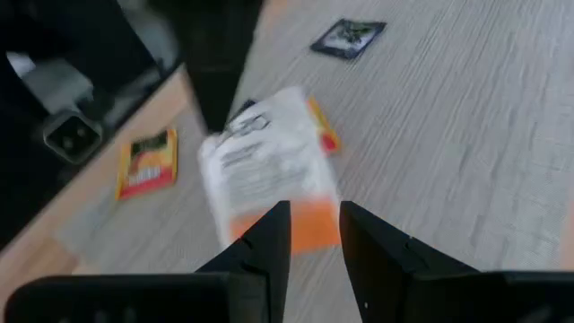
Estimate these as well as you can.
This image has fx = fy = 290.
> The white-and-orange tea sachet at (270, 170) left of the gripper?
yes
